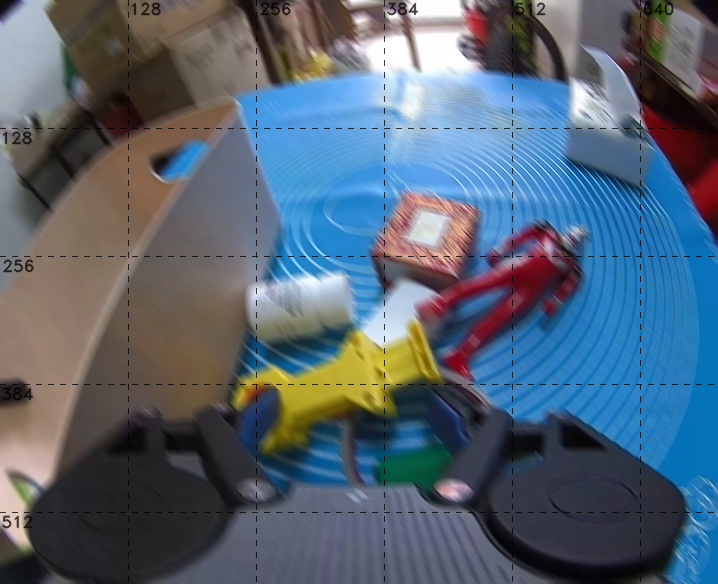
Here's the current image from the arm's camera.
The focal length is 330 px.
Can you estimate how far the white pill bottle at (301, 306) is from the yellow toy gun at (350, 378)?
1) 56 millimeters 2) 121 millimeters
1) 56 millimeters
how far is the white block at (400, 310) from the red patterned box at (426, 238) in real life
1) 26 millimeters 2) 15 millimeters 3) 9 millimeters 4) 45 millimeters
4) 45 millimeters
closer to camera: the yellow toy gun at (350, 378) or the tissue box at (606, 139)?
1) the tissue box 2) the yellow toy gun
2) the yellow toy gun
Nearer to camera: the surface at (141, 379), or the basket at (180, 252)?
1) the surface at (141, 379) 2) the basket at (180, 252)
1) the surface at (141, 379)
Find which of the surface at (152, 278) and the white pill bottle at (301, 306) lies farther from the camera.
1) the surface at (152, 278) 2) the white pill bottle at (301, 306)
2) the white pill bottle at (301, 306)
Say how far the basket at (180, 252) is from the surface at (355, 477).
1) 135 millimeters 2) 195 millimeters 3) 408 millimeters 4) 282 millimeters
1) 135 millimeters
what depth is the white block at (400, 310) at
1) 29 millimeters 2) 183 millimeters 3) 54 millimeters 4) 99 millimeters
2) 183 millimeters
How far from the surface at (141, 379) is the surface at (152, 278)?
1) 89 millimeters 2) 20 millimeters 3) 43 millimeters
3) 43 millimeters
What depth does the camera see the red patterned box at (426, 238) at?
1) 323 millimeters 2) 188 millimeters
2) 188 millimeters
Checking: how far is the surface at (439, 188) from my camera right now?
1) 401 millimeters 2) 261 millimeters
2) 261 millimeters
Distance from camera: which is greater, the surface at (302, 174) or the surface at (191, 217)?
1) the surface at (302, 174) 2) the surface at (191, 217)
1) the surface at (302, 174)
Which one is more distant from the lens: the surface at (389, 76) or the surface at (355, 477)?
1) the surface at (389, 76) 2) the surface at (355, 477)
1) the surface at (389, 76)
